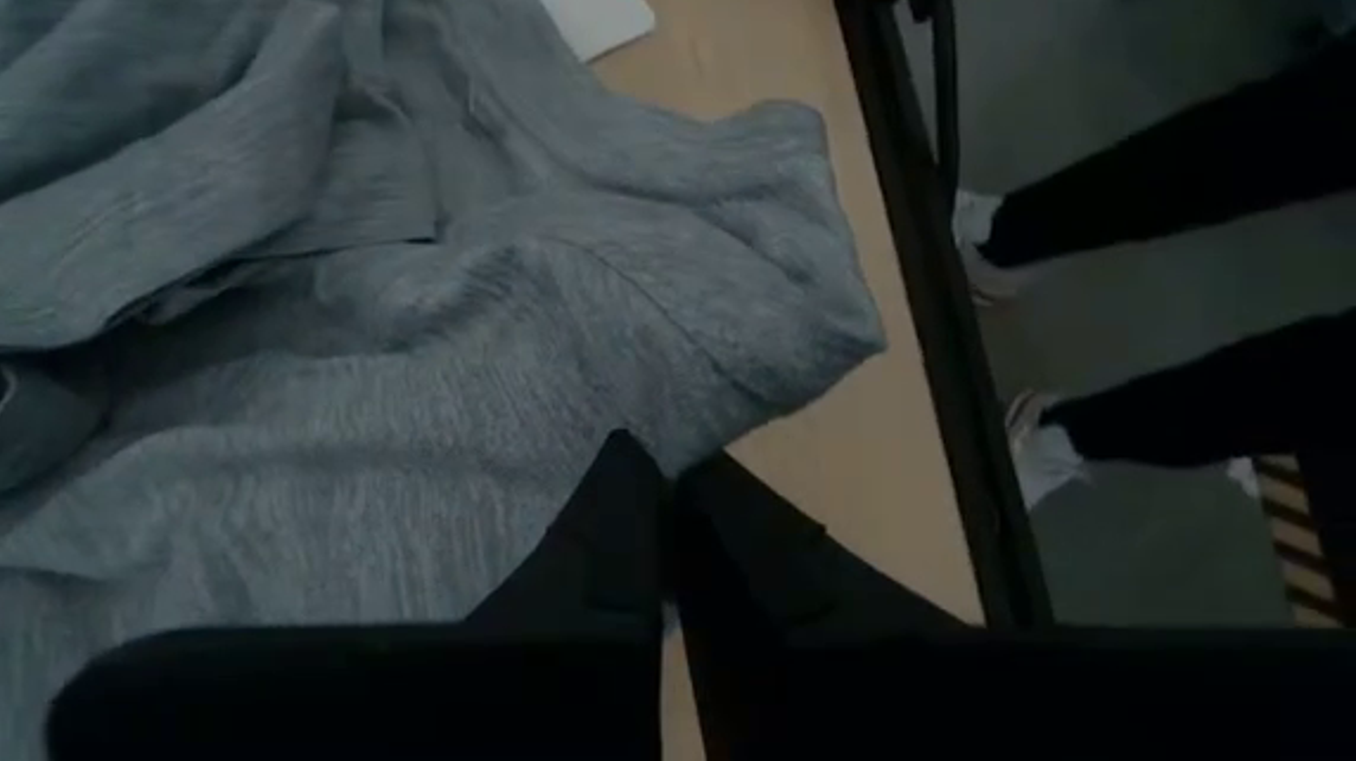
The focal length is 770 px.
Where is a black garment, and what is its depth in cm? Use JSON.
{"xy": [1248, 155], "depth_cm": 70.5}
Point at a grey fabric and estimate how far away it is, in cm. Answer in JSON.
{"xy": [214, 325], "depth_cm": 17.9}
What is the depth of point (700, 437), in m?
0.111
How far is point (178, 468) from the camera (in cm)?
15.7
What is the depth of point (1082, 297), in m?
1.237
